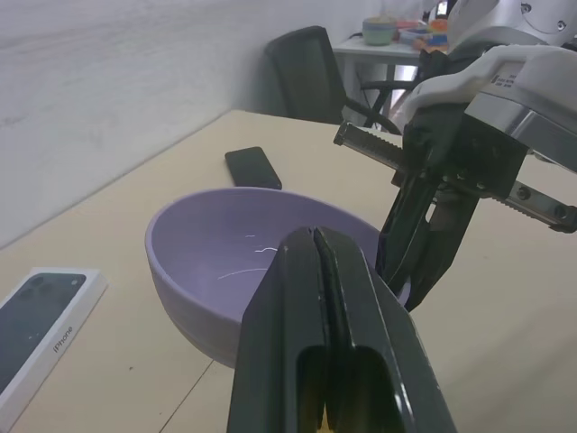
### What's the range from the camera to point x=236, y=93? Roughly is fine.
85 cm

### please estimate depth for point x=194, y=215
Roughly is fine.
21 cm

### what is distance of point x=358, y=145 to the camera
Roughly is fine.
20 cm

